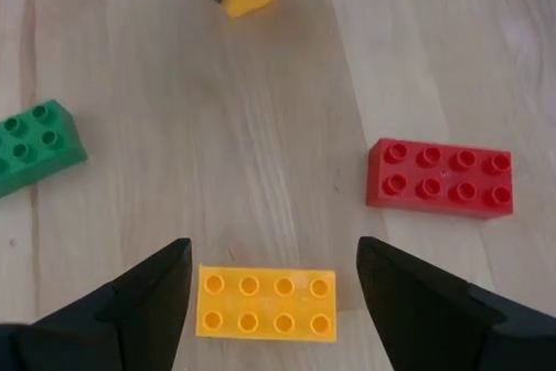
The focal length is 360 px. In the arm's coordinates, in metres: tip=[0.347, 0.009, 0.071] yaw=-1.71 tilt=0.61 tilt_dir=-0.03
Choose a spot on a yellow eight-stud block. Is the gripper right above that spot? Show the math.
Yellow eight-stud block: at (266, 303)
Spot straight below the gripper: (268, 264)
Error right in the image ~ -0.002 m
Error up in the image ~ -0.017 m
Image right, in the arm's axes = (cos(yaw), sin(yaw)) = (cos(-1.71), sin(-1.71)) = (-0.139, -0.990)
Image up, in the arm's axes = (-sin(yaw), cos(yaw)) = (0.990, -0.139)
Move = error right * image right + error up * image up = -0.002 * (-0.139, -0.990) + (-0.017) * (0.990, -0.139) = (-0.017, 0.004) m
Target = tip + move = (0.347, 0.009) + (-0.017, 0.004) = (0.330, 0.013) m
Length of the move = sqrt((-0.017)**2 + 0.004**2) = 0.017 m
Lined up (within 0.02 m)? 0.017 < 0.02, so yes
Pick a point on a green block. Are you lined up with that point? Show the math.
Green block: at (14, 152)
Spot straight below the gripper: (268, 264)
Error right in the image ~ -0.130 m
Error up in the image ~ 0.055 m
Image right, in the arm's axes = (cos(yaw), sin(yaw)) = (cos(-1.71), sin(-1.71)) = (-0.139, -0.990)
Image up, in the arm's axes = (-sin(yaw), cos(yaw)) = (0.990, -0.139)
Move = error right * image right + error up * image up = -0.130 * (-0.139, -0.990) + 0.055 * (0.990, -0.139) = (0.073, 0.121) m
Target = tip + move = (0.347, 0.009) + (0.073, 0.121) = (0.420, 0.130) m
Length of the move = sqrt(0.073**2 + 0.121**2) = 0.141 m
Lined up (within 0.02 m)? 0.141 >= 0.02, so no
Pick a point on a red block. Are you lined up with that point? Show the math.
Red block: at (440, 179)
Spot straight below the gripper: (268, 264)
Error right in the image ~ 0.084 m
Error up in the image ~ 0.040 m
Image right, in the arm's axes = (cos(yaw), sin(yaw)) = (cos(-1.71), sin(-1.71)) = (-0.139, -0.990)
Image up, in the arm's axes = (-sin(yaw), cos(yaw)) = (0.990, -0.139)
Move = error right * image right + error up * image up = 0.084 * (-0.139, -0.990) + 0.040 * (0.990, -0.139) = (0.028, -0.089) m
Target = tip + move = (0.347, 0.009) + (0.028, -0.089) = (0.375, -0.080) m
Length of the move = sqrt(0.028**2 + (-0.089)**2) = 0.093 m
Lined up (within 0.02 m)? 0.093 >= 0.02, so no
